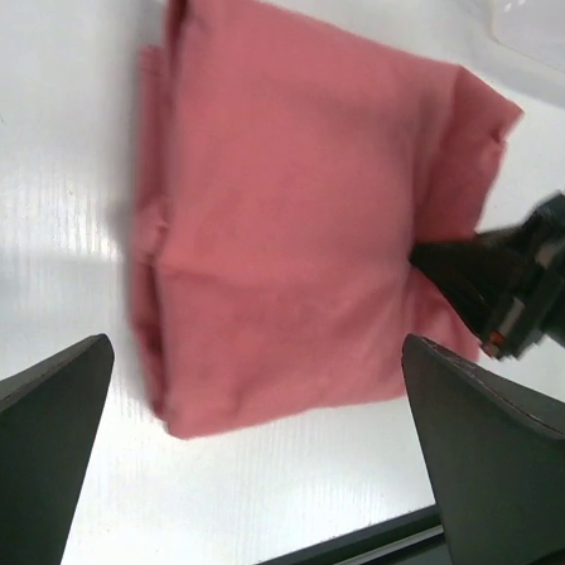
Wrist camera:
Test item: indicate whether the cloth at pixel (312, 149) is located left or right of the gripper.
Answer: right
What is the depth value of the cloth in centimetres? Number only.
Answer: 28.2
